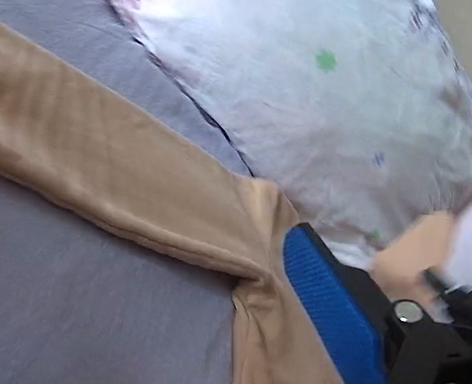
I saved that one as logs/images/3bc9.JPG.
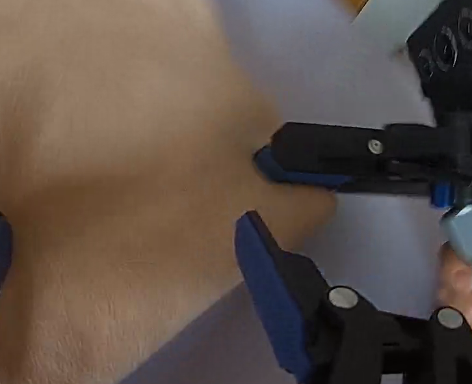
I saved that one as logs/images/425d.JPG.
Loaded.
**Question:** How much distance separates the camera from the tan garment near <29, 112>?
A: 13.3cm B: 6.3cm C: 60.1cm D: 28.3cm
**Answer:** A

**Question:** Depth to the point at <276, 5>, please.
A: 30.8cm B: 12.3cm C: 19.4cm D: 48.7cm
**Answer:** D

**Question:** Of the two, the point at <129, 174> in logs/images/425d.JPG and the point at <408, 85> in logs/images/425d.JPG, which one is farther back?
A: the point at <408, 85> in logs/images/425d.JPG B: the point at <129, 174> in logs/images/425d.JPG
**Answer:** A

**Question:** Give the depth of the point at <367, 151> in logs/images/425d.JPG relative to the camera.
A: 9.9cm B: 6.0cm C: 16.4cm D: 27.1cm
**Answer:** C

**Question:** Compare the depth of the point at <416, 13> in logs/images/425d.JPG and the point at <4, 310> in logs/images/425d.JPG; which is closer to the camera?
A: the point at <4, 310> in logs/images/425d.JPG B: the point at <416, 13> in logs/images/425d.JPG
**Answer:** A

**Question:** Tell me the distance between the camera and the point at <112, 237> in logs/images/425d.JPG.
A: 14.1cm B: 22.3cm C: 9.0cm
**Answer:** A

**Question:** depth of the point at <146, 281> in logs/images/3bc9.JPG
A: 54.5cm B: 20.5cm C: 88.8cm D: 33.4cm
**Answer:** B

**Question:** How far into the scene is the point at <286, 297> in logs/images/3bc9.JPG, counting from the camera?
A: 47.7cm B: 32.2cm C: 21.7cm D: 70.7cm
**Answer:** B

